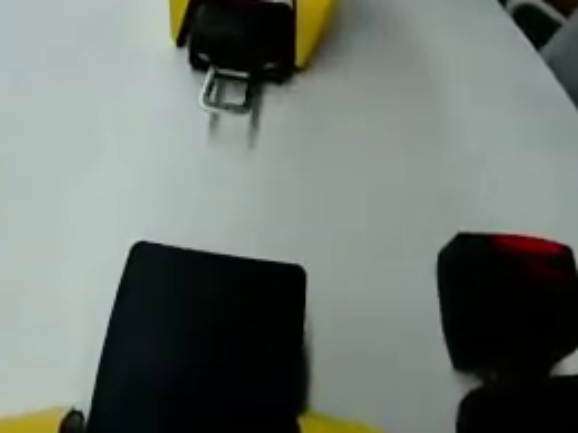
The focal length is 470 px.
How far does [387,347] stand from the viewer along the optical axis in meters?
0.157

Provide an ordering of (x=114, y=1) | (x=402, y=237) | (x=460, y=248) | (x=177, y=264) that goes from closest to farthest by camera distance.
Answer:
(x=177, y=264)
(x=460, y=248)
(x=402, y=237)
(x=114, y=1)

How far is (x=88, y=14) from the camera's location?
25.6 centimetres

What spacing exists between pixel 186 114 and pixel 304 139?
0.055 metres

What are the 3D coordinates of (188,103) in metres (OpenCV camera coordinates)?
(-0.046, -0.053, 0.214)

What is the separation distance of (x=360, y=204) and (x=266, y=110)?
65mm

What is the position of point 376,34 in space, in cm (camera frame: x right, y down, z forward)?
(6.1, -11.5, 28.8)

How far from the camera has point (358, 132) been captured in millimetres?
222

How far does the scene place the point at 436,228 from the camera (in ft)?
0.636

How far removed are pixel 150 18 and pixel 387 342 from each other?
0.735ft

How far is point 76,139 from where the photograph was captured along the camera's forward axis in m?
0.189

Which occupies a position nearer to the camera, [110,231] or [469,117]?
[110,231]

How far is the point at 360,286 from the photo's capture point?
0.557ft

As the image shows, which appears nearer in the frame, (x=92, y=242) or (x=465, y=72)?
(x=92, y=242)

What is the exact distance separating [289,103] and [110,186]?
3.81 inches

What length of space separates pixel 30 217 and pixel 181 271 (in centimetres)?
8.4

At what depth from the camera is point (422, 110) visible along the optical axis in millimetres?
244

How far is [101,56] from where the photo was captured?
0.229m

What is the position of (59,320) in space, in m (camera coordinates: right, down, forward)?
(-0.073, 0.035, 0.138)

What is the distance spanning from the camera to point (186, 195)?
180 millimetres

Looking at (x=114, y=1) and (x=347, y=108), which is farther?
(x=114, y=1)

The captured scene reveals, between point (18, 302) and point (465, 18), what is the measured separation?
358 mm

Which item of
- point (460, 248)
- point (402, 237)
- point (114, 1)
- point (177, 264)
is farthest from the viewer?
point (114, 1)
